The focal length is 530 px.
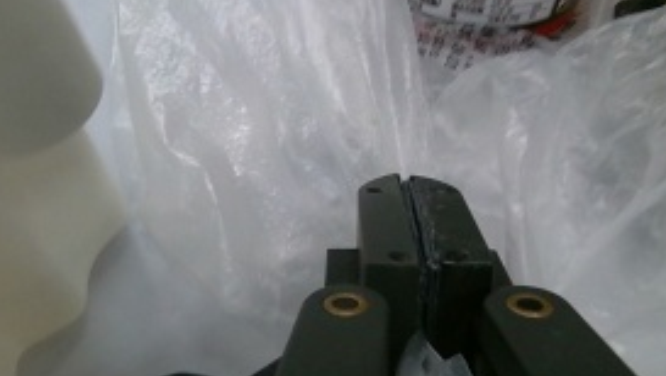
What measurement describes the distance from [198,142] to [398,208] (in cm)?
5.0

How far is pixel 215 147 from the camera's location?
115 mm

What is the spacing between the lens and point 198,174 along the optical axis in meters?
0.111

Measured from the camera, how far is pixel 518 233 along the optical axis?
10.5cm

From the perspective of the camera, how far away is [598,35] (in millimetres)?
141

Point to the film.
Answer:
(262, 106)

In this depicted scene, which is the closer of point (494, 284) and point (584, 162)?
point (494, 284)

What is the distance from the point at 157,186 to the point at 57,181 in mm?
24

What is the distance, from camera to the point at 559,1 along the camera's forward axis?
0.458 feet

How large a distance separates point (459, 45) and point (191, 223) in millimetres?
84

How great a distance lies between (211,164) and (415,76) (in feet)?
0.157

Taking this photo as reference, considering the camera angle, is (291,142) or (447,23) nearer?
(291,142)

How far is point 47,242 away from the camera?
9.1 cm

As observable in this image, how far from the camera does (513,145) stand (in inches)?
4.74

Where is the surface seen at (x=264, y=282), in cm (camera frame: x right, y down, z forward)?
(-1.3, 1.8, 9.9)

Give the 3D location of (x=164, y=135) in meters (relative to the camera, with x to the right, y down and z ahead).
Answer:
(-0.037, -0.011, 0.118)

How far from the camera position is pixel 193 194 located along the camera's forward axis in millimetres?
108
